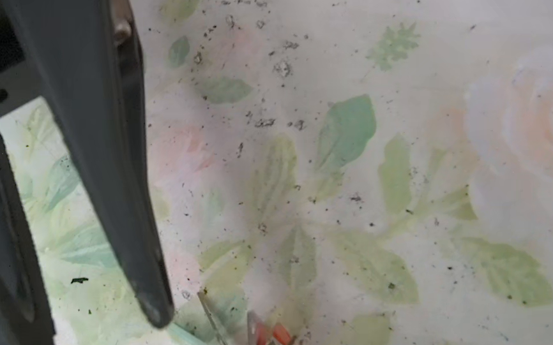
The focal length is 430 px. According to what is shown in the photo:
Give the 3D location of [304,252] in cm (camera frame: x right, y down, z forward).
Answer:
(1.5, 4.6, 27.3)

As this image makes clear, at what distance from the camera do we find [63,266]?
0.812 feet

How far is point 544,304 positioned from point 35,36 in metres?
0.298

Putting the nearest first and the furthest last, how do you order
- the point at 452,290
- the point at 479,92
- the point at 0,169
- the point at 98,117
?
the point at 98,117 → the point at 0,169 → the point at 452,290 → the point at 479,92

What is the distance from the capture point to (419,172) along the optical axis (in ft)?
0.972

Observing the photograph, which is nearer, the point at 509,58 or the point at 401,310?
the point at 401,310

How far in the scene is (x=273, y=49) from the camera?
307 millimetres

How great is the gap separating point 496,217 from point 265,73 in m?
0.158

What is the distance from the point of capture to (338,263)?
27.4cm

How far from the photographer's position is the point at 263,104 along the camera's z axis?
0.970 feet

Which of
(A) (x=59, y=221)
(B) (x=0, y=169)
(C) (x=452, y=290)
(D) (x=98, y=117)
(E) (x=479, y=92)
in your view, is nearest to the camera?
(D) (x=98, y=117)

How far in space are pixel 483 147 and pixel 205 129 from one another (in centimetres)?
16.5

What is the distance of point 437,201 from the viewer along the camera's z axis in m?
0.292

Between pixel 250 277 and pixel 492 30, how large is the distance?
0.679ft

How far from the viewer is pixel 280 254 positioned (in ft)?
0.886

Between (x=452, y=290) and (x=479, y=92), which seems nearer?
(x=452, y=290)

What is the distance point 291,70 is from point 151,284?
242 millimetres

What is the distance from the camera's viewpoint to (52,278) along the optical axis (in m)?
0.244

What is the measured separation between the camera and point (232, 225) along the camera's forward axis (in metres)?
0.271

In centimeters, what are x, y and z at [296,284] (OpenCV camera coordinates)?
(1.0, 6.4, 26.7)

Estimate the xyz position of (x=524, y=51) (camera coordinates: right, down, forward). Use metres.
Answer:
(0.140, -0.065, 0.326)

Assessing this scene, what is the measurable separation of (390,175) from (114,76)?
0.239 m
